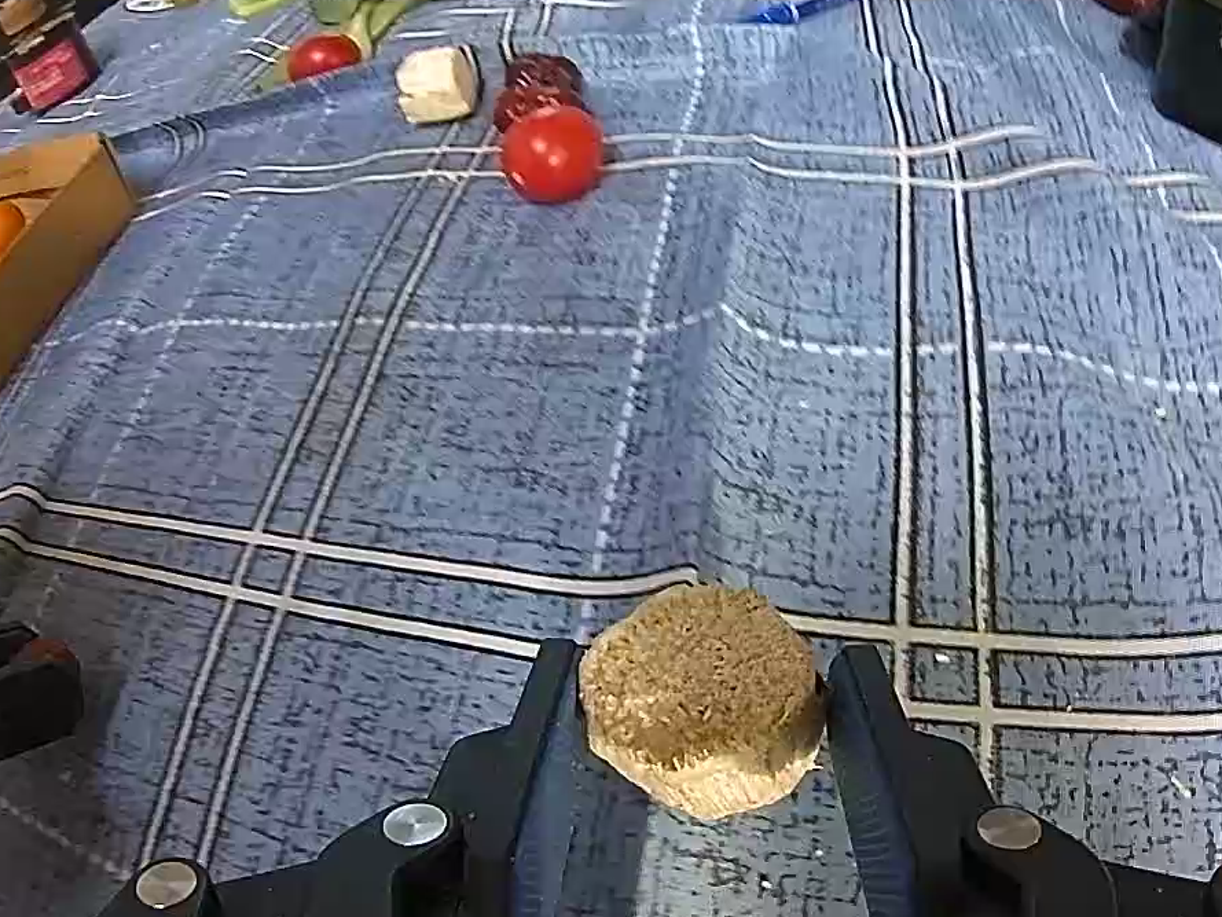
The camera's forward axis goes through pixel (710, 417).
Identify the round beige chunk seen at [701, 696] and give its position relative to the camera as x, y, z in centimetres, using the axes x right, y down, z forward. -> (0.0, 3.3, 10.6)
